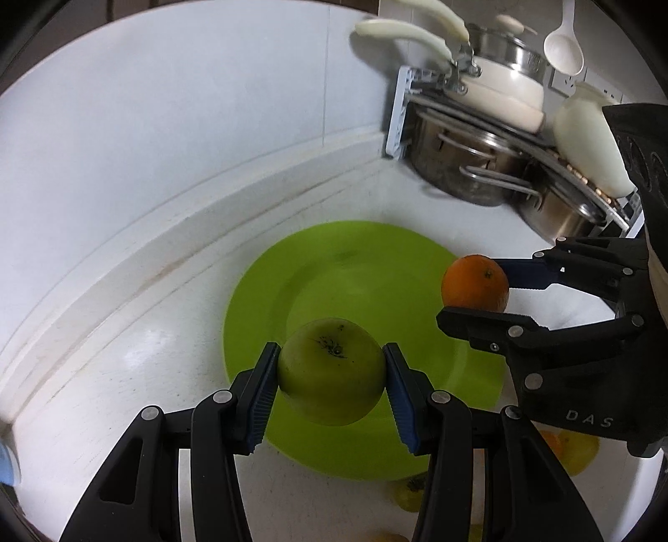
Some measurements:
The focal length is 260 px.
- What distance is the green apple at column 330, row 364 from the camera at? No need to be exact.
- ~9 cm
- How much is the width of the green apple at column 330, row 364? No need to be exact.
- ~4 cm
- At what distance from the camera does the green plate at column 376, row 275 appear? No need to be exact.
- ~23 cm
